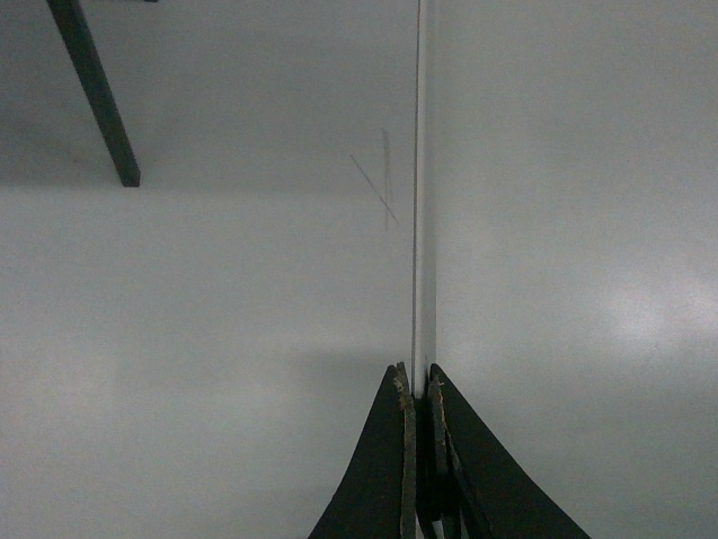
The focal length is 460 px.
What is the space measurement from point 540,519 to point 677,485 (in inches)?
2.70

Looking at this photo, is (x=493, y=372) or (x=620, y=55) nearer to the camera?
(x=493, y=372)

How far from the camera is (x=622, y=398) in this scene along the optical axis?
0.109 meters

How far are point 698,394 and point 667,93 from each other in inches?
3.65

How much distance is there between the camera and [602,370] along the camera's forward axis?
11.1 centimetres

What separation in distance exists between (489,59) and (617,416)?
0.107 meters

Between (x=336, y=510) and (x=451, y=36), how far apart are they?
13.5 cm

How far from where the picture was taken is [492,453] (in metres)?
0.074

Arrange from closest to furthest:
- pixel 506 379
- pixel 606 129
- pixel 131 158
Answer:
pixel 506 379, pixel 606 129, pixel 131 158

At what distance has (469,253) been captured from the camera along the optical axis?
0.388ft

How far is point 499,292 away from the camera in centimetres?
11.5

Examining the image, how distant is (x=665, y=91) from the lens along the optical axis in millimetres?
141

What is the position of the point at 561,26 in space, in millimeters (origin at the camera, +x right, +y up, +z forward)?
(65, 78, 146)

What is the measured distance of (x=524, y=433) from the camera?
0.341 feet

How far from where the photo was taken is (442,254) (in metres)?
0.118

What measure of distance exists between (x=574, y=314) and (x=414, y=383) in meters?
0.047

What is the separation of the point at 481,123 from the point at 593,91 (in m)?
0.040

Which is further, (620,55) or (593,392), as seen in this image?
(620,55)

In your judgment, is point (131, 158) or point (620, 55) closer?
point (620, 55)

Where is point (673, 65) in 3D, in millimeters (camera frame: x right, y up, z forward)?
(101, 66, 145)

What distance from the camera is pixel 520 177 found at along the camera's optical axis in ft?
0.417

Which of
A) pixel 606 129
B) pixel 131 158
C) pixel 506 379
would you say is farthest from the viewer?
pixel 131 158

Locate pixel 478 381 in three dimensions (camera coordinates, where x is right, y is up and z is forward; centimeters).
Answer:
(2.8, -2.7, 10.7)
